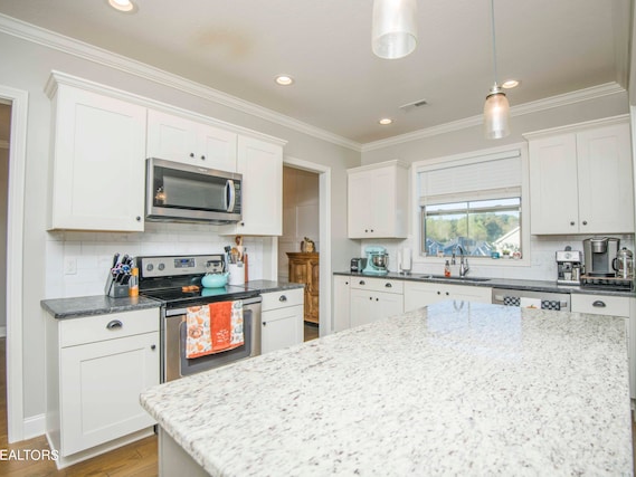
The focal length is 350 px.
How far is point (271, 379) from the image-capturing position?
0.94 m

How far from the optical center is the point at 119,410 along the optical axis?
2.07 meters

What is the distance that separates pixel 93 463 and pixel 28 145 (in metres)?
2.01

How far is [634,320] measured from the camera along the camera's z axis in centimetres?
249

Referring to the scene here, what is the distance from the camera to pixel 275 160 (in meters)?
3.37

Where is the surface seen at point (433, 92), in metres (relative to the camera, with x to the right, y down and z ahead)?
(1.07, -1.36, 3.25)

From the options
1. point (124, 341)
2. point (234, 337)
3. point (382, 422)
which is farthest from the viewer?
point (234, 337)

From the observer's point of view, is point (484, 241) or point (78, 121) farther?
point (484, 241)

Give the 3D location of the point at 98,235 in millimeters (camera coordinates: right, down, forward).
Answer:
(-1601, -25, 2535)

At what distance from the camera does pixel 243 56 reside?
8.75 ft

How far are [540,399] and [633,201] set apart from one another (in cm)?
285

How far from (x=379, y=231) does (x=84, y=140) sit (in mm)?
3138

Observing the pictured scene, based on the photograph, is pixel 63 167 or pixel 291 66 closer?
pixel 63 167

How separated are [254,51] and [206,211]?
127 centimetres

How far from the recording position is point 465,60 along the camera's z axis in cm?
271

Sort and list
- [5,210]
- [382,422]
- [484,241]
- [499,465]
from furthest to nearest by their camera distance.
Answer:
[5,210], [484,241], [382,422], [499,465]

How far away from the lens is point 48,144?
2318 mm

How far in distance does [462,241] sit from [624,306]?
1.66 meters

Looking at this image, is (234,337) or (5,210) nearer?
(234,337)

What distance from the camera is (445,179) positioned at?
13.6 feet

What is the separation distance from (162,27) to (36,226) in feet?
5.11

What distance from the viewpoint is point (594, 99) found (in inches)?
125

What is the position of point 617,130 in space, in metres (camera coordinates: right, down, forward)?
(2.43, -0.88, 2.83)
